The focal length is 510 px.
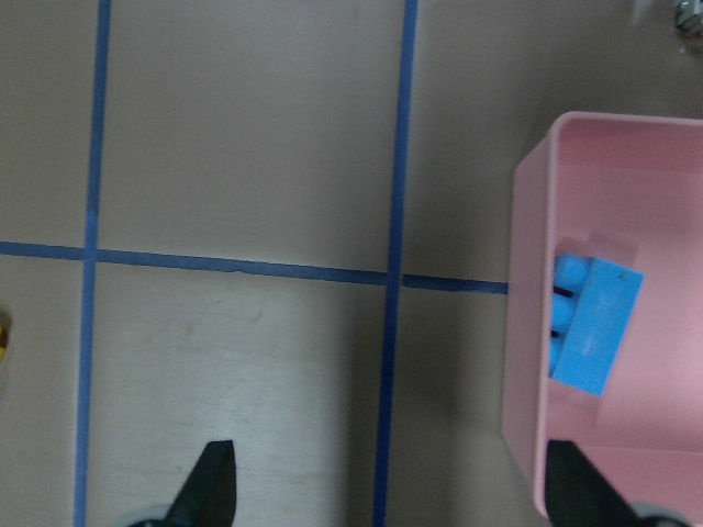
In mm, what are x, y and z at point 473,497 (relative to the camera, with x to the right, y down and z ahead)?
(94, 188, 405)

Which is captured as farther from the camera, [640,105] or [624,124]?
[640,105]

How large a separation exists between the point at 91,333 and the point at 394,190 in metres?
0.266

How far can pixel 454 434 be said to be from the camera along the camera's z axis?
403 millimetres

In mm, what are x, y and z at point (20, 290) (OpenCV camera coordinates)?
(-268, 22, 404)

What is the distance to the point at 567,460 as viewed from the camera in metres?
0.133

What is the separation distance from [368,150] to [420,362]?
0.561 ft

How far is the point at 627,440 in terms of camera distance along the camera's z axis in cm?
39.6

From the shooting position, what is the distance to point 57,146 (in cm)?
40.0

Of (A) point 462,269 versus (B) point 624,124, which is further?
(A) point 462,269

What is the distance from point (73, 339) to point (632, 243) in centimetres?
44.6

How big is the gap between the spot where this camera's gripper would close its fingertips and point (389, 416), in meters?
0.251

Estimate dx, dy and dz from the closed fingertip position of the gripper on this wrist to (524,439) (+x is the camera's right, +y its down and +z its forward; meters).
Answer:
(0.102, 0.062, 0.184)

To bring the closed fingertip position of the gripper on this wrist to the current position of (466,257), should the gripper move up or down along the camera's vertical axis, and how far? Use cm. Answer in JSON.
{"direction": "up", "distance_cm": 6.2}

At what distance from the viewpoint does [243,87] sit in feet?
1.296

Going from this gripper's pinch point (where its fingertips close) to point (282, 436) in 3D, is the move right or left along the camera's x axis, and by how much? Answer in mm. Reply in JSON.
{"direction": "left", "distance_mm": 70}

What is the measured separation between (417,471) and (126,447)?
0.768 feet

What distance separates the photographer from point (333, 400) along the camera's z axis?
15.89 inches

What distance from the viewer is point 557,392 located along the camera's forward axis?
397 mm

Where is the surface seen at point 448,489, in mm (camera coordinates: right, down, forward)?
(74, 181, 405)

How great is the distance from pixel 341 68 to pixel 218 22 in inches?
4.03

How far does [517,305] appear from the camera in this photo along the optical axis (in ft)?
1.220

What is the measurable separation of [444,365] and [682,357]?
186 mm

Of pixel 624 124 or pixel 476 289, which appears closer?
pixel 624 124

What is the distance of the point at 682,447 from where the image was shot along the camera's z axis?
39.6cm
